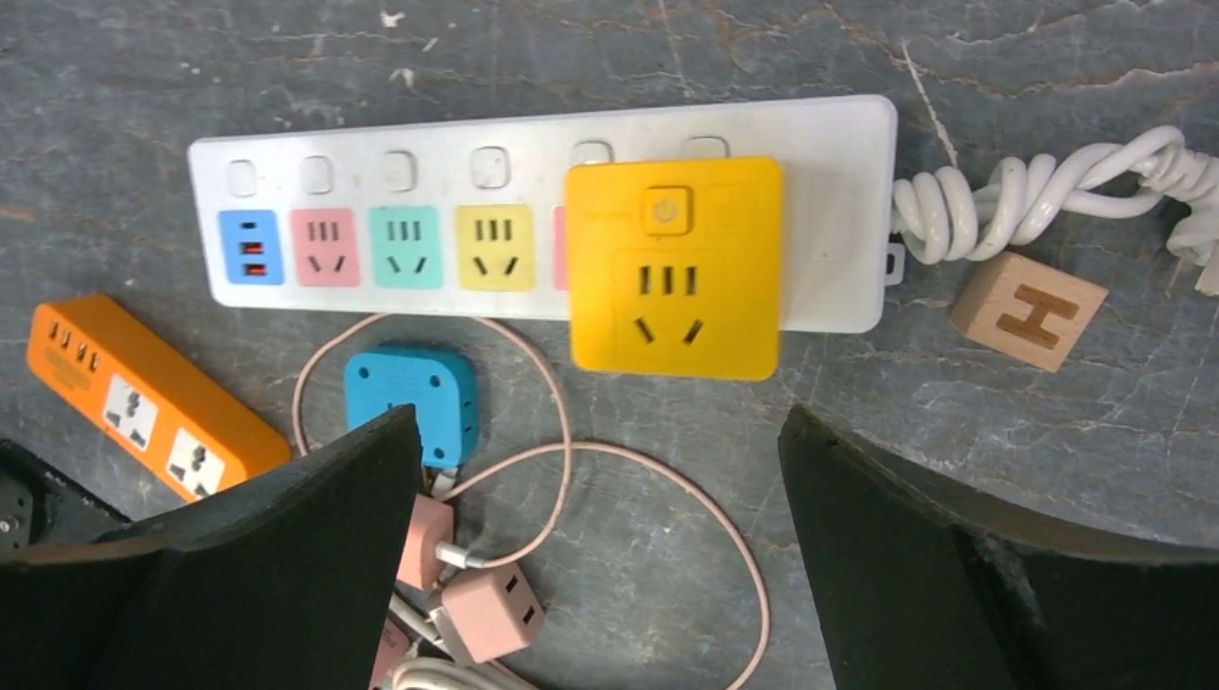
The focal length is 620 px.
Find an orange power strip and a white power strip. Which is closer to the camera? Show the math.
Orange power strip: pixel (99, 358), depth ≈ 33.4 cm
White power strip: pixel (328, 204), depth ≈ 26.7 cm
Comparison: 26.7 < 33.4
Closer: white power strip
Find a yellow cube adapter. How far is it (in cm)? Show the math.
Location: (674, 222)
Edges: (674, 161), (674, 374)
Size in the image = 374 − 161 = 213 px
Physical size ≈ 5.7 cm
Distance from the camera = focal length × physical size / size in the image = 620 × 5.7 / 213 = 16.6 cm
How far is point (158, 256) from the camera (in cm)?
34.7
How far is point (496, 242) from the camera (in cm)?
24.7
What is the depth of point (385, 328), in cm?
30.9
